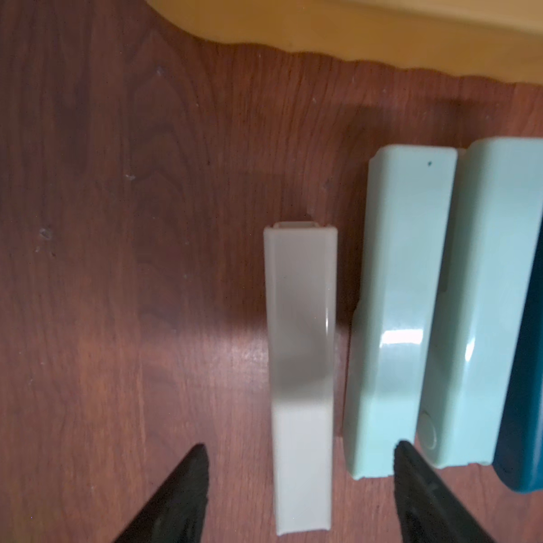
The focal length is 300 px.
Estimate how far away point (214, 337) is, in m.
0.152
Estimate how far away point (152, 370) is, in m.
0.152
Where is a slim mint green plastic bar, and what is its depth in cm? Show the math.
Pixel: (505, 166)
Edge pixels: (448, 465), (510, 137)
Span in pixels = √((510 − 448)² + (465 − 137)²) = 334 px
True span ≈ 13.3 cm
Distance from the camera = focal length × true span / span in pixels = 300 × 13.3 / 334 = 11.9 cm
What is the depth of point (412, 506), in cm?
7.8
